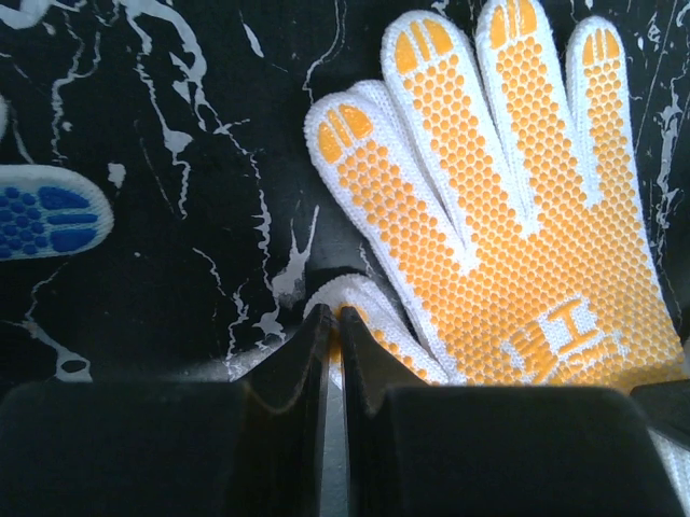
1. Relative to my fingertips, how far to the side is the orange-dotted glove, in centimeters? Reply in plain English.
About 5.4cm right, I think.
2. If the end effector travels 2cm straight along where it's pointed, does it stop short of the orange-dotted glove?
yes
